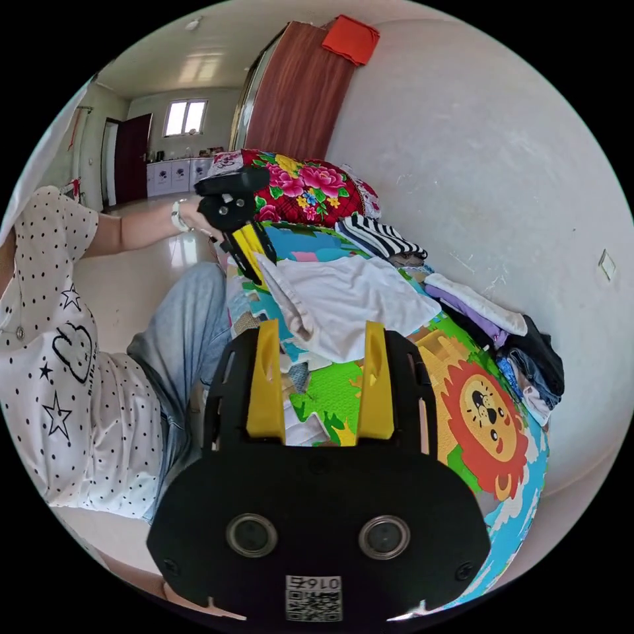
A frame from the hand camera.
Prompt: What distance separates the point at x=415, y=216 from the point at x=265, y=157?
a. 177 cm
b. 108 cm
Response: b. 108 cm

Prompt: What's the range from the camera to the point at x=461, y=185?
a. 75 cm
b. 33 cm
c. 50 cm
Response: a. 75 cm

Prompt: Distance of the point at x=265, y=157 from the lens?
a. 88 cm
b. 39 cm
c. 58 cm
Response: a. 88 cm

Prompt: is the camera less than 200 cm away from the point at x=337, y=203
a. Yes
b. No
Response: a. Yes

Prompt: Does the gap between the lens and the point at x=286, y=365 exceed 80 cm?
a. Yes
b. No
Response: b. No

Prompt: Camera-to-point at x=430, y=187 range?
a. 92 cm
b. 130 cm
c. 184 cm
d. 261 cm
Response: a. 92 cm

Prompt: Could you estimate how far the point at x=415, y=216 is from the camera?
a. 62 cm
b. 189 cm
c. 108 cm
d. 331 cm
Response: c. 108 cm

